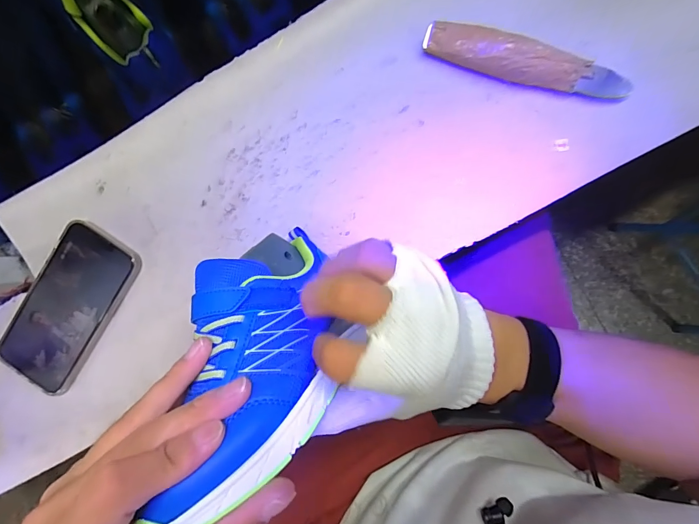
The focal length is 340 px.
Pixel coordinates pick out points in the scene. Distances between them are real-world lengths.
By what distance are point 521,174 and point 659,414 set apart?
21.2cm

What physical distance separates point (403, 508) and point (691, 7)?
47.7cm

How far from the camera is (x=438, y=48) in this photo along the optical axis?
11.63 inches

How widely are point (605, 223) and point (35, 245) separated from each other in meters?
1.265

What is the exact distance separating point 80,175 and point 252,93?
0.189 metres

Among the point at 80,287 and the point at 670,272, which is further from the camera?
the point at 670,272

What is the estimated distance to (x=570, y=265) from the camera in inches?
41.10

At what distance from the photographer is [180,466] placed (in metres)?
0.148

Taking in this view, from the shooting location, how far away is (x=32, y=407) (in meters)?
0.327

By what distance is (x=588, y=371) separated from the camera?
1.059 feet

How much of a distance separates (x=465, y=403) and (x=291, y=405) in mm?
118

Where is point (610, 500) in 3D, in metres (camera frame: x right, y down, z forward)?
(0.178, 0.163, 0.246)

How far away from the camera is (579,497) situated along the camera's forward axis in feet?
0.850

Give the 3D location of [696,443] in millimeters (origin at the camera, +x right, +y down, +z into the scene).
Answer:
(239, 125, 251)

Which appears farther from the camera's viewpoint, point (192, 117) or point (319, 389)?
point (192, 117)

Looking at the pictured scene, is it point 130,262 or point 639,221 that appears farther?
point 639,221

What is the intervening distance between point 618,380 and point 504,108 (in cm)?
25.0

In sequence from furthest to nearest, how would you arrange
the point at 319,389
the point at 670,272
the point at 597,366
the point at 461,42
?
the point at 670,272, the point at 597,366, the point at 461,42, the point at 319,389

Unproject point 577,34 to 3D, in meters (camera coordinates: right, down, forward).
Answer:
(0.193, -0.194, 0.300)

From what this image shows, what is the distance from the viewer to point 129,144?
12.77 inches

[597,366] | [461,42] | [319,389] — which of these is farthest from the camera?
[597,366]

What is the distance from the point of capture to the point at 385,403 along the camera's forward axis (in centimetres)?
20.6

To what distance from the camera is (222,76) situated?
319 mm
